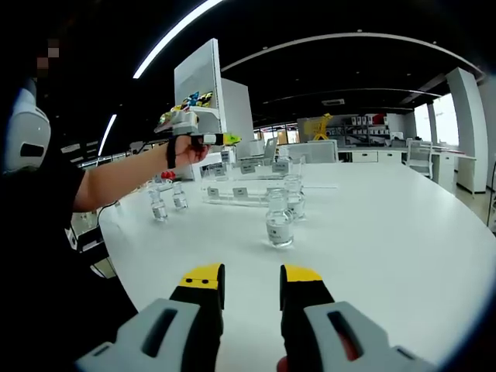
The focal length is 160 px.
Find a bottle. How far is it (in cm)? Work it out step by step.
Pixel: (277, 218)
Edge pixels: (266, 219), (291, 217)
Size in the image = √((291 − 266)² + (219 − 217)²) = 25 px
Actual size ≈ 3.9 cm
Depth = focal length × actual size ÷ size in the image = 160 × 3.9 ÷ 25 = 25.0 cm
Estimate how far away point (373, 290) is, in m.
0.120
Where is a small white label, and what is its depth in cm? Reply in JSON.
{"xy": [280, 234], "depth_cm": 24.3}
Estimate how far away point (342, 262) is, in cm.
18.5
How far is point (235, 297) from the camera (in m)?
0.161
